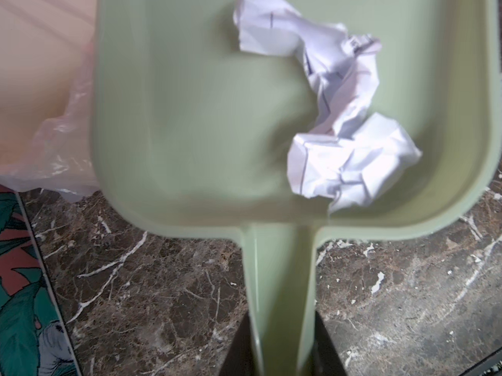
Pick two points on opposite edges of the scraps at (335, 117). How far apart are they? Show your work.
Real span ~ 7.3 cm
Endpoints: (297, 10), (367, 204)
Span in pixels = sqrt((367 - 297)**2 + (204 - 10)**2) = 206 px
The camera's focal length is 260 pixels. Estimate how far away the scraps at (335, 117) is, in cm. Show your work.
Depth = focal length * real span / span in pixels = 260 * 7.3 / 206 = 9.2 cm
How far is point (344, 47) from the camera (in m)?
0.10
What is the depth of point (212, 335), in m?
0.40
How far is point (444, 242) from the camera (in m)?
0.36
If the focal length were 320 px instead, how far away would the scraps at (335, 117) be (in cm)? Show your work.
Depth = focal length * real span / span in pixels = 320 * 7.3 / 206 = 11.3 cm
